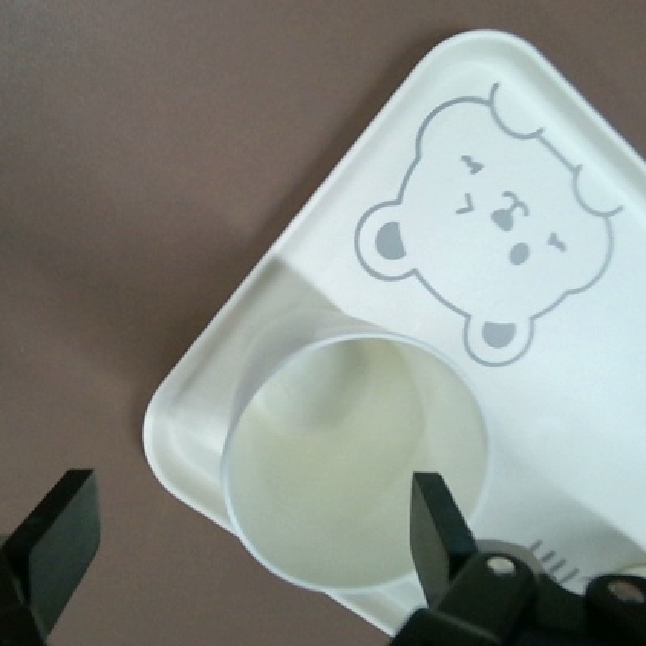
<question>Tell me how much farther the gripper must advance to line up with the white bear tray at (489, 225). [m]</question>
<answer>0.086 metres</answer>
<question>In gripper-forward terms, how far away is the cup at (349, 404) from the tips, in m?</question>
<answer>0.081 metres</answer>
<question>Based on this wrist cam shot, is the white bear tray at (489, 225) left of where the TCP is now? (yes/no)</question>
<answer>no</answer>
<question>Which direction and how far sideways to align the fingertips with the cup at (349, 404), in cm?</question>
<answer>right by 3.4 centimetres</answer>
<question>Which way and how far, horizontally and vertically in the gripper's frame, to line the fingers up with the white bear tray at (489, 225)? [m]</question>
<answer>right by 0.091 metres, up by 0.079 metres</answer>
